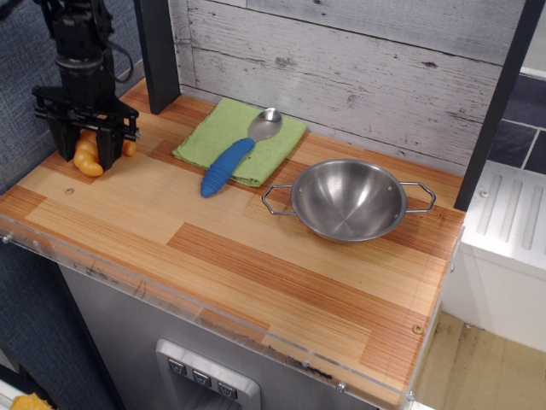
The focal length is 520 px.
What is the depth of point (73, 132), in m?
0.511
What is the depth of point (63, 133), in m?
0.492
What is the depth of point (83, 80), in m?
0.449
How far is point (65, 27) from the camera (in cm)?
41.9
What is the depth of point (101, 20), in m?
0.427
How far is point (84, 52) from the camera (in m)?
0.433
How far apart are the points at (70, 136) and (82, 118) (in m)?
0.030
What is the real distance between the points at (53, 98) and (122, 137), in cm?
6.9
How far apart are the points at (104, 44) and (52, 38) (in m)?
0.043
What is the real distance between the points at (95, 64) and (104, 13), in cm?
4.3
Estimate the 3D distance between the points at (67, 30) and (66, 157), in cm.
13.6
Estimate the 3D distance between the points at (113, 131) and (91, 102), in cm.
3.2
